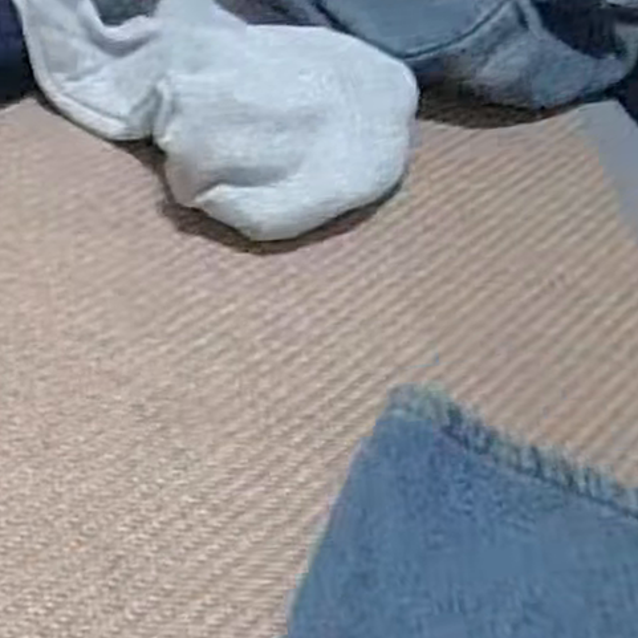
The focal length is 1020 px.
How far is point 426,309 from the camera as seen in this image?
0.590 metres

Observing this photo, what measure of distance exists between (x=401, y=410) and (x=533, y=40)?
12.95 inches

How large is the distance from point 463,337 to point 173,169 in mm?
192

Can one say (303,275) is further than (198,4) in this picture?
No

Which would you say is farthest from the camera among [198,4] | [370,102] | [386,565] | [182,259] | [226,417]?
[198,4]

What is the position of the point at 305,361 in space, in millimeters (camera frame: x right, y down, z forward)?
(-7, 22, 551)

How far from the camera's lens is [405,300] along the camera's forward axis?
0.592m

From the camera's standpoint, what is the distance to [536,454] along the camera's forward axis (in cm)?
51.3

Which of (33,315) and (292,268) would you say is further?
(292,268)

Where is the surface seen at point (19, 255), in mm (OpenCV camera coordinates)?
(-170, -36, 568)

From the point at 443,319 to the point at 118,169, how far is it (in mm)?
221

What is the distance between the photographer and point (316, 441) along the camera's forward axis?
0.515m

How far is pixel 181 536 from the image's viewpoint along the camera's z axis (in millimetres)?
467

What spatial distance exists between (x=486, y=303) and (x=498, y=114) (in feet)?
0.575

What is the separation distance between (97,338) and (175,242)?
0.087 m

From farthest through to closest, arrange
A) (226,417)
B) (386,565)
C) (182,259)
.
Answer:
(182,259), (226,417), (386,565)

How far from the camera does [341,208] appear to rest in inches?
24.39

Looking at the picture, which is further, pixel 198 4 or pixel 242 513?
pixel 198 4

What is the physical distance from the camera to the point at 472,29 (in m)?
0.701

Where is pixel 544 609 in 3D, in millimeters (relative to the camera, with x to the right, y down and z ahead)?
(96, 124, 461)

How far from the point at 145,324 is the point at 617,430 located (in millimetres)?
254

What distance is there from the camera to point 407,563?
462mm

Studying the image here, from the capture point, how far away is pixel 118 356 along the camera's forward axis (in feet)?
1.737
